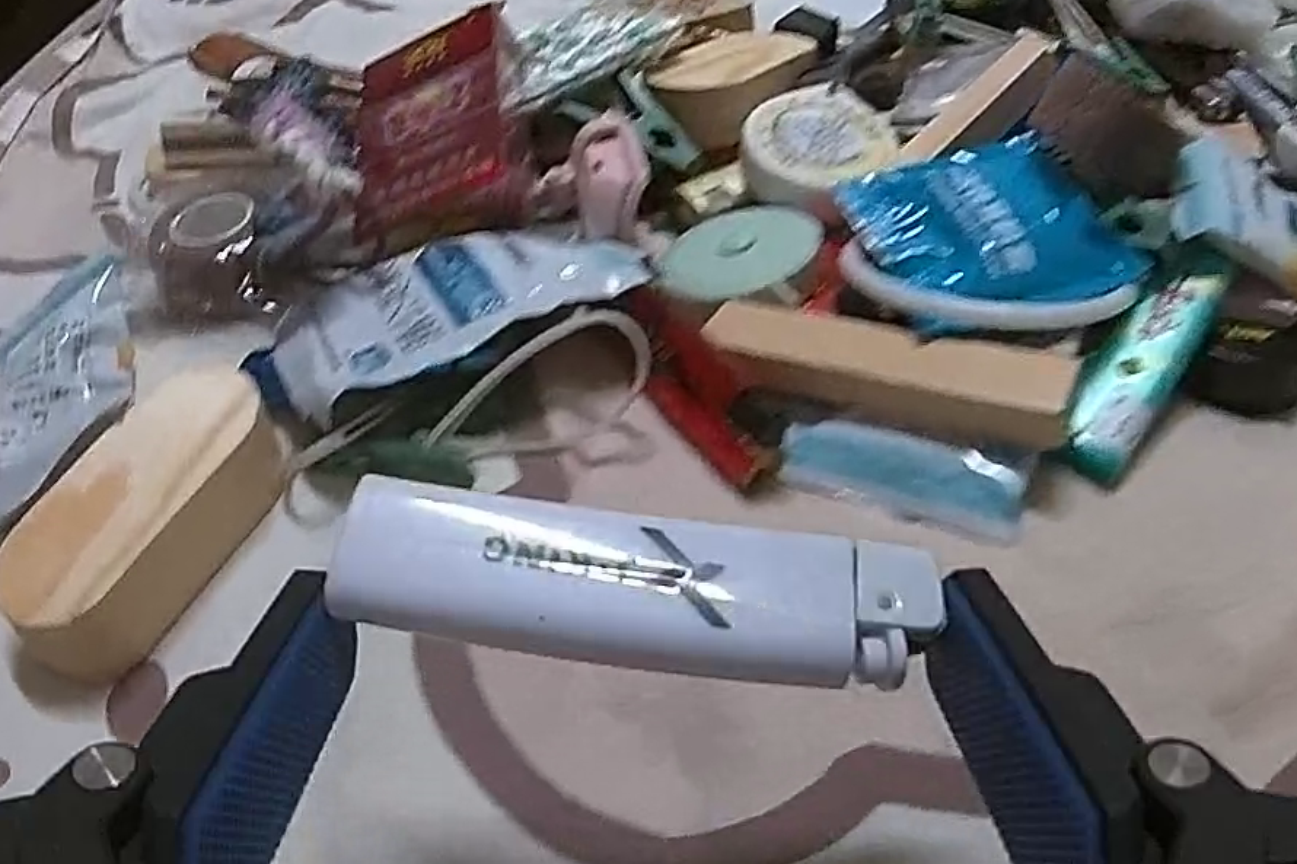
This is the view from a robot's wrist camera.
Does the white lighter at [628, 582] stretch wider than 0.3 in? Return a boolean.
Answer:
True
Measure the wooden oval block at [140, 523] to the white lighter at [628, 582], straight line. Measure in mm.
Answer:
127 mm
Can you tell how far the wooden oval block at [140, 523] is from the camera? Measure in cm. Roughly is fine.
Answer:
I'd say 17 cm.
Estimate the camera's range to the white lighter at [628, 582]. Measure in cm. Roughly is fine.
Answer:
Maybe 10 cm.
